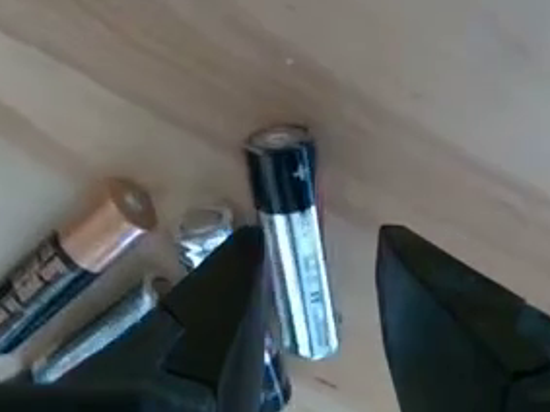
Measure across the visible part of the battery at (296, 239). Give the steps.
Real size ≈ 5.1 cm
Edge pixels: (276, 127), (319, 358)
Size in pixels = sqrt((319 - 276)^2 + (358 - 127)^2) = 235 px
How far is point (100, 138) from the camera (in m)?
0.13
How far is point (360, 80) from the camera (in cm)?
12.5
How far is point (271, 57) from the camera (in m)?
0.12
